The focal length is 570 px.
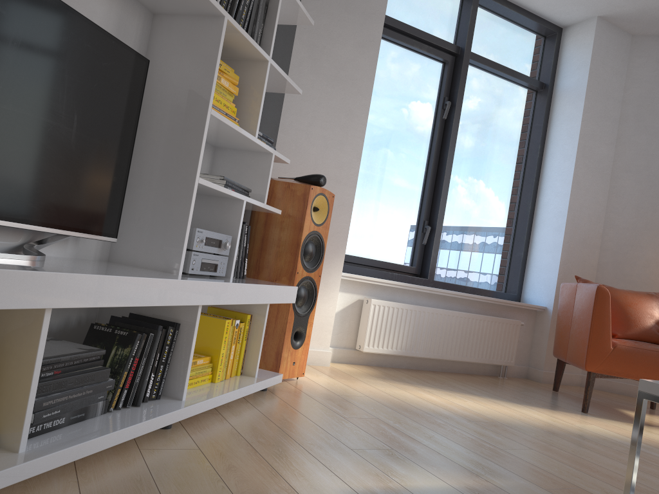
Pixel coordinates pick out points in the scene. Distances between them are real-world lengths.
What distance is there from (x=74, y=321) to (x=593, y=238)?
4.14m

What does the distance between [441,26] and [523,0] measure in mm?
726

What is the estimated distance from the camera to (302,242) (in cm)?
286

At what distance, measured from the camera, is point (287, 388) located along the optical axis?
9.14 ft

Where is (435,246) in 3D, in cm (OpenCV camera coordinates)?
(82, -1, 440)

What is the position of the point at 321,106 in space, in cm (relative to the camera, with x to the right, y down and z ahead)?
(-5, -87, 352)

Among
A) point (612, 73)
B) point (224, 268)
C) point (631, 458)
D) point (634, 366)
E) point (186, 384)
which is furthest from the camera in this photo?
point (612, 73)

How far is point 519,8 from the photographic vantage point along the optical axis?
185 inches

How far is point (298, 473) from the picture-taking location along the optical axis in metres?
1.68

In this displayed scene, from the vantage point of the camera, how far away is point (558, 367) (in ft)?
13.7

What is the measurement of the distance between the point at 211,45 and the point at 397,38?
2.54m

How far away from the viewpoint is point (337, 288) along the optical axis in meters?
3.63

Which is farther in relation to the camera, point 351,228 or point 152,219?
point 351,228

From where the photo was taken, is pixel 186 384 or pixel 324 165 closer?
pixel 186 384

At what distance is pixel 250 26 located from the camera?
2314 millimetres

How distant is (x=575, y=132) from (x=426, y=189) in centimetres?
134

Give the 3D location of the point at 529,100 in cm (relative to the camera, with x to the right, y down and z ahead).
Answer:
(174, -127, 496)

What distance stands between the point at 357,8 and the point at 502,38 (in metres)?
1.75

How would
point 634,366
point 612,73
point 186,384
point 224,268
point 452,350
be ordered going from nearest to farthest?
1. point 186,384
2. point 224,268
3. point 634,366
4. point 452,350
5. point 612,73

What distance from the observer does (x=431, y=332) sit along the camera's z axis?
13.3 ft

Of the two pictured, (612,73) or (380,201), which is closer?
(380,201)

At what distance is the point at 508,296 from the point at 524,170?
1.12 meters

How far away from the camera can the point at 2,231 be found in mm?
1634
